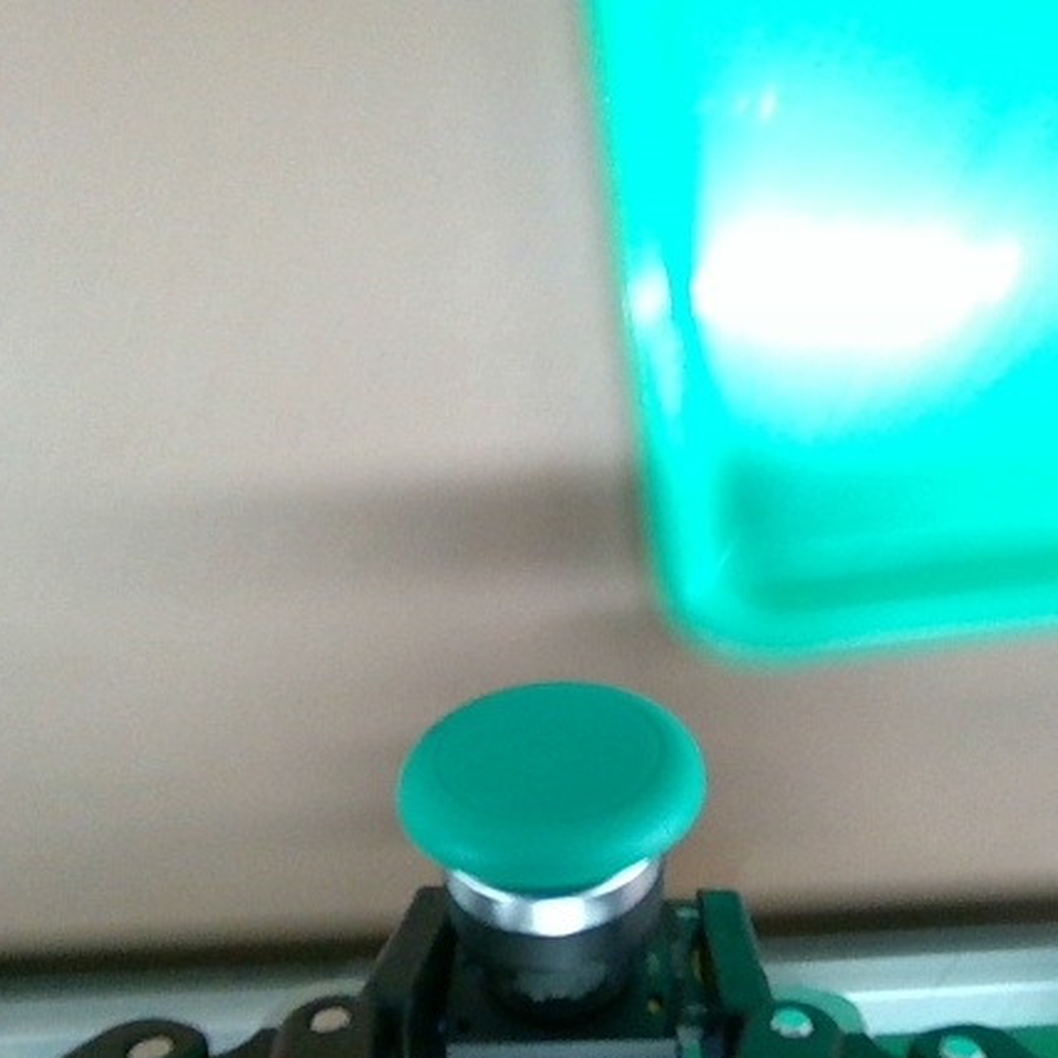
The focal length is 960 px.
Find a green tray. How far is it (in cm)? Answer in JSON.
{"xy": [1029, 308], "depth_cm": 26.1}
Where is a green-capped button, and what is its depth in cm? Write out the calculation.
Location: (546, 786)
Edge pixels: (401, 801), (704, 773)
Span in the image = √((704 - 401)² + (801 - 773)²) = 304 px
True span ≈ 4.0 cm
Distance = focal length × true span / span in the image = 960 × 4.0 / 304 = 12.6 cm
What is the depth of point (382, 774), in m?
0.292
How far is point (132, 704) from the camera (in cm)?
28.9
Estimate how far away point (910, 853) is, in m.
0.294
